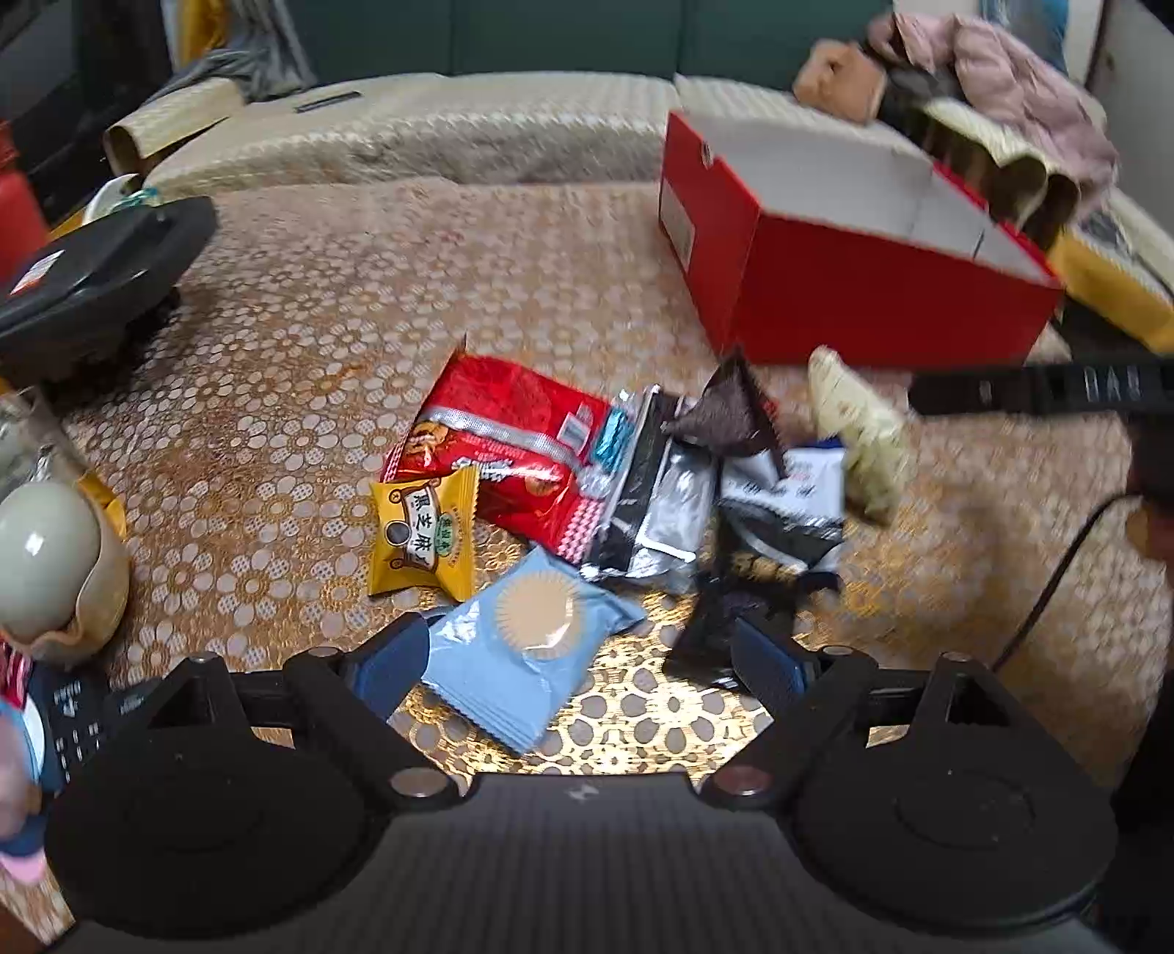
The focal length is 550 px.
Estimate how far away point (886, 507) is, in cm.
25.0
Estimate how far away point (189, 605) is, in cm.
21.8
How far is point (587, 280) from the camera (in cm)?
37.9
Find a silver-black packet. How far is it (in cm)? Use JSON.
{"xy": [657, 507], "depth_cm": 23.9}
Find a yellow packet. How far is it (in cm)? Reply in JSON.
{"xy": [424, 534], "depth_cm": 21.7}
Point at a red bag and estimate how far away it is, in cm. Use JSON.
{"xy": [507, 448], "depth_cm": 24.3}
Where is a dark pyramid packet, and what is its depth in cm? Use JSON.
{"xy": [727, 415], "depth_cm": 23.7}
